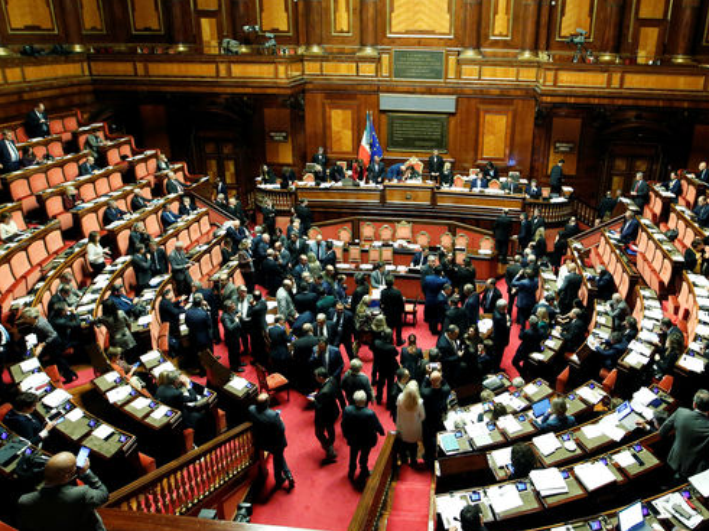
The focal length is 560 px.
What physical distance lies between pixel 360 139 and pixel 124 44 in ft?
25.6

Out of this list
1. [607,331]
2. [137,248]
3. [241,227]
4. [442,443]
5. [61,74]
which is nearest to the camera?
[442,443]

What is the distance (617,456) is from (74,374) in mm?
6751

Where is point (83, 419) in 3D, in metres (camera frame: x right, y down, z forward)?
(-2.78, 1.58, 6.26)

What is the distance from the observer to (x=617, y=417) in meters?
5.78

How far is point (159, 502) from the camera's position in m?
5.21

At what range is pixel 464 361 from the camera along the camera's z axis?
7.28m

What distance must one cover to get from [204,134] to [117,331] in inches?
422

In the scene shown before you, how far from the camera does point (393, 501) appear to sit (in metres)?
6.16

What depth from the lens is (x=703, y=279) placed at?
26.1 feet

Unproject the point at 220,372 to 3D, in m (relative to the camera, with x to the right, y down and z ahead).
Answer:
(-1.64, 1.32, 7.27)

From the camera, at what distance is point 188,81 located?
15535 mm

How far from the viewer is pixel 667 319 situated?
7339mm

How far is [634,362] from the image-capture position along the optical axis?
663 centimetres

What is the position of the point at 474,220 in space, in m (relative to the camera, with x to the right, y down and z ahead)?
(3.02, -1.15, 13.66)

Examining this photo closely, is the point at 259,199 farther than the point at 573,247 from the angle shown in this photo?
Yes

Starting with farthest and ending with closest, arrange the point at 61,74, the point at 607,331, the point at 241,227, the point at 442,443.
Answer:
the point at 61,74 → the point at 241,227 → the point at 607,331 → the point at 442,443

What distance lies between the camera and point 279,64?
15145 mm

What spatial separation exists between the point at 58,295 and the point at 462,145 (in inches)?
455

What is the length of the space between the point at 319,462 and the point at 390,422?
1.27 metres

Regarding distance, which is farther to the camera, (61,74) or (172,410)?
(61,74)

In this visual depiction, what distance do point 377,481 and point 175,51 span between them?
52.5 feet

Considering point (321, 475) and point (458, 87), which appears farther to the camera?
point (458, 87)
